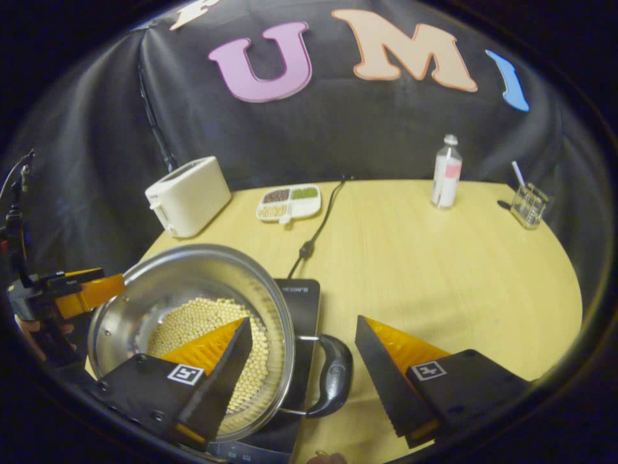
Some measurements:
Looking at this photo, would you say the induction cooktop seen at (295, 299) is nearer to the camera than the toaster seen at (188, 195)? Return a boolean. True
